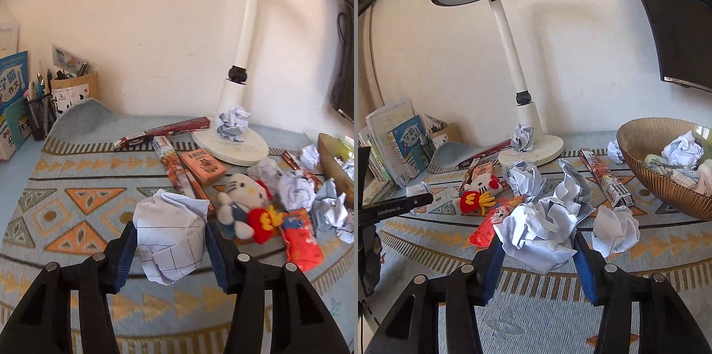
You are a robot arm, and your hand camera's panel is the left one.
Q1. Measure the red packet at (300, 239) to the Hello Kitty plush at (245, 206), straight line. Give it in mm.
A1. 82 mm

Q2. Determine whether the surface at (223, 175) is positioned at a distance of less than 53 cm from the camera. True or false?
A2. True

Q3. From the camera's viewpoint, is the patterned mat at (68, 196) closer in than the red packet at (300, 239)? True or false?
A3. False

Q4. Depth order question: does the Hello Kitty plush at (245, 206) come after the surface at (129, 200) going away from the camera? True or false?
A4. False

